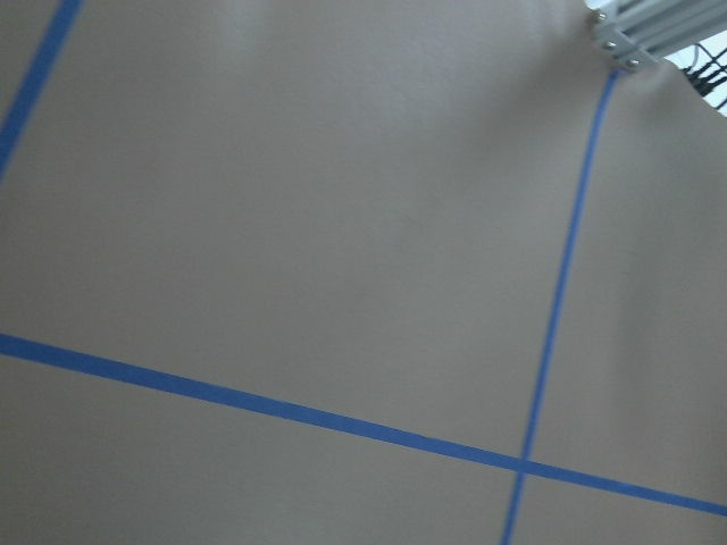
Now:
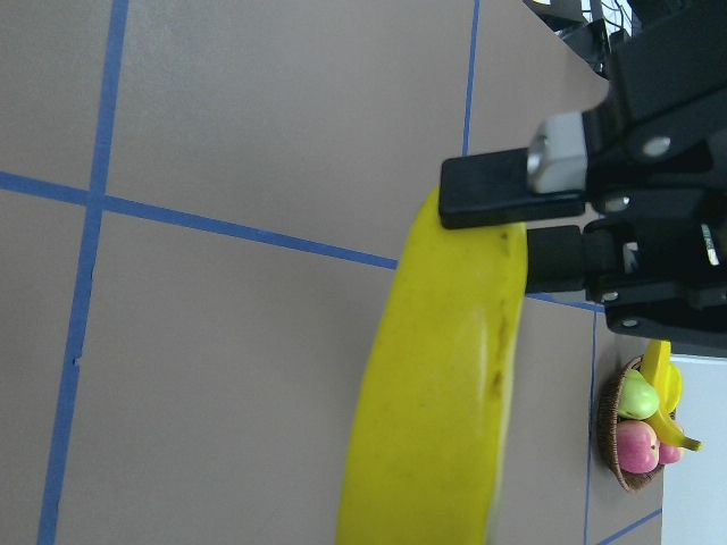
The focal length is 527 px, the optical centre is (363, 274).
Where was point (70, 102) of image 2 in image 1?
[520, 388]
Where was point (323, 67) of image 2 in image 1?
[688, 327]
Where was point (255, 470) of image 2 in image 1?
out of view
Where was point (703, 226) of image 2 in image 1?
out of view
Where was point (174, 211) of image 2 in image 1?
[573, 472]
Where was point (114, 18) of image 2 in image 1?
[552, 316]
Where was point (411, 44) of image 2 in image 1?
out of view
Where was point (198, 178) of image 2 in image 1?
[591, 441]
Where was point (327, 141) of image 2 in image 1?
[686, 395]
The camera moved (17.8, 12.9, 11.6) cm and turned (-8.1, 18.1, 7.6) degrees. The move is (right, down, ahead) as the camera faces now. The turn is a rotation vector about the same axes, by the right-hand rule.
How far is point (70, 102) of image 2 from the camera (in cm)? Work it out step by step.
Match in image 1: (520, 388)
Lens distortion: small
With the camera's turn undone = (520, 388) rotated by (8.1, -18.1, -7.6) degrees = (356, 299)
Disparity in x = 356 - 70 = 286 px
Pixels from centre = 356 - 363 = -7 px
Depth = (focal length × move right - pixels from centre × move ahead) / disparity = (527 × 17.8 - (-7) × 11.6) / 286 = (9380.6 - (-81.2)) / 286 = 9461.8 / 286 = 33.1 cm
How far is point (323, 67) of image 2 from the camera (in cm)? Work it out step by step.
Match in image 1: (688, 327)
Lens distortion: small
With the camera's turn undone = (688, 327) rotated by (8.1, -18.1, -7.6) degrees = (489, 222)
Disparity in x = 489 - 323 = 166 px
Pixels from centre = 489 - 363 = 126 px
Depth = (focal length × move right - pixels from centre × move ahead) / disparity = (527 × 17.8 - 126 × 11.6) / 166 = (9380.6 - 1461.6) / 166 = 7919 / 166 = 47.7 cm
